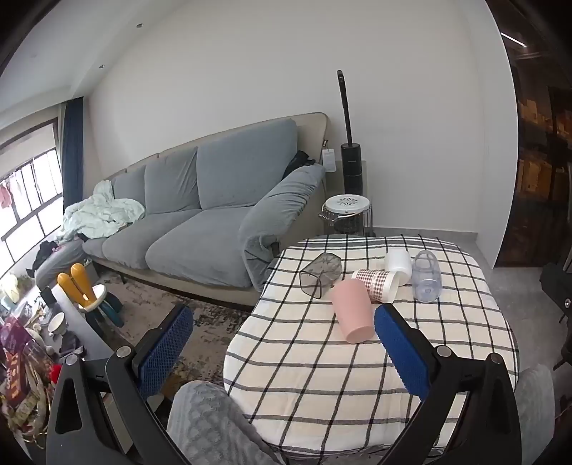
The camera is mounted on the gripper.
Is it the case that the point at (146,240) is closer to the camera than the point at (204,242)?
No

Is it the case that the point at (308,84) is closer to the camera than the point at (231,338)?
No

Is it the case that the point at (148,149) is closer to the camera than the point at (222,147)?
No

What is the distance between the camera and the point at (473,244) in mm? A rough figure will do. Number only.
1215

